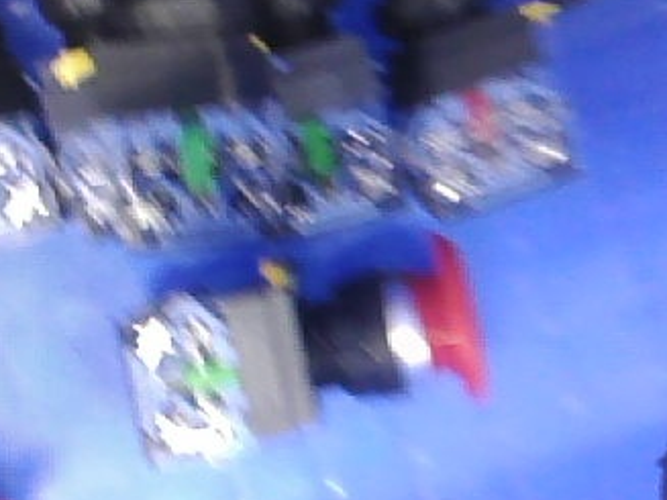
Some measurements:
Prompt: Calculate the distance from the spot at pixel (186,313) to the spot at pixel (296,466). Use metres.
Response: roughly 0.053 m

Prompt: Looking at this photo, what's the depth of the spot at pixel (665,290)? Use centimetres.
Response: roughly 24.8 cm

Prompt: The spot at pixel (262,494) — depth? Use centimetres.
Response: roughly 24.5 cm

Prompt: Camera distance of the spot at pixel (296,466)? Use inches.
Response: roughly 9.7 in

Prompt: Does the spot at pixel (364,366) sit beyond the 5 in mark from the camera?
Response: yes

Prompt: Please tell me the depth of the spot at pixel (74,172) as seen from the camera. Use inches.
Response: roughly 7.7 in

